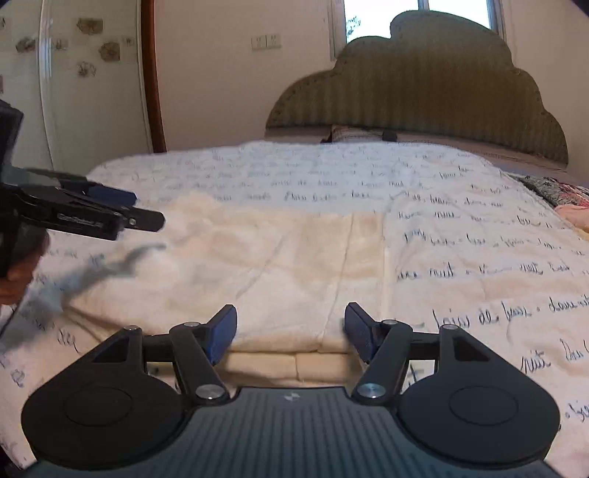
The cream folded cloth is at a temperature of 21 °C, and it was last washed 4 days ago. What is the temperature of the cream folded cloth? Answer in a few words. 21 °C
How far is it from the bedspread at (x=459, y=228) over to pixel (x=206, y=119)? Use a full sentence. In the real scene, the bedspread at (x=459, y=228) and pixel (x=206, y=119) are separated by 1.62 meters, point to point.
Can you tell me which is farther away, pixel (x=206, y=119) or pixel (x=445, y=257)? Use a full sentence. Of the pair pixel (x=206, y=119) and pixel (x=445, y=257), the one farther out is pixel (x=206, y=119).
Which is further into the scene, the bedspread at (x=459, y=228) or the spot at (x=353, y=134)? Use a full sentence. When the bedspread at (x=459, y=228) and the spot at (x=353, y=134) are compared by camera distance, the farther is the spot at (x=353, y=134).
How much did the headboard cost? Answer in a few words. Can't tell from the photo
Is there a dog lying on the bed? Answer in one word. No
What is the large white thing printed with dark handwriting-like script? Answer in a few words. A bed cover
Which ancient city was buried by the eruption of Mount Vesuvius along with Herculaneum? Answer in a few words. Pompeii
